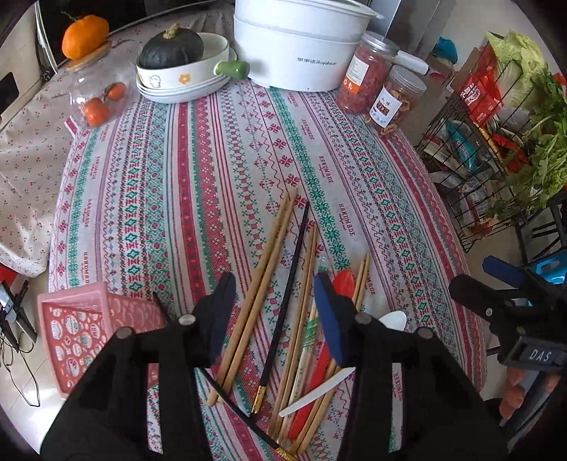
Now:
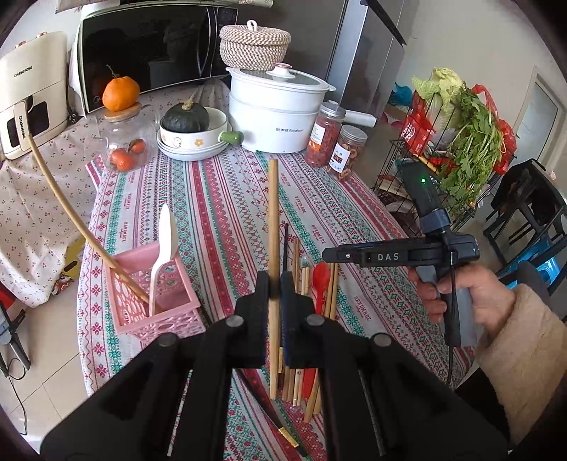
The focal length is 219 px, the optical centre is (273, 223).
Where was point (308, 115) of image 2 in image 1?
[345, 44]
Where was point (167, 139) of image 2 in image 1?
[144, 79]
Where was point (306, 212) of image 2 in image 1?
[333, 183]
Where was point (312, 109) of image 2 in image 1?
[350, 37]
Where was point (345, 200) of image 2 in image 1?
[387, 168]
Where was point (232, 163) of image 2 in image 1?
[234, 103]
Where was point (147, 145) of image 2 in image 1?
[128, 88]
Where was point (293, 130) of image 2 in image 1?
[322, 62]
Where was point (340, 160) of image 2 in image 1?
[386, 112]
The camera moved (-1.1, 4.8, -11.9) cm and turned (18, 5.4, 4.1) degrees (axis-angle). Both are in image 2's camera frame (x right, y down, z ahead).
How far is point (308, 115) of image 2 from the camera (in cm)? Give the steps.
Same point in image 1: (345, 44)
Lens distortion: too large to triangulate
Estimated depth ≈ 41.7 cm
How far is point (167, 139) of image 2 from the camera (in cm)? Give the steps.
Same point in image 1: (144, 79)
Lens distortion: too large to triangulate
Estimated depth ≈ 37.3 cm
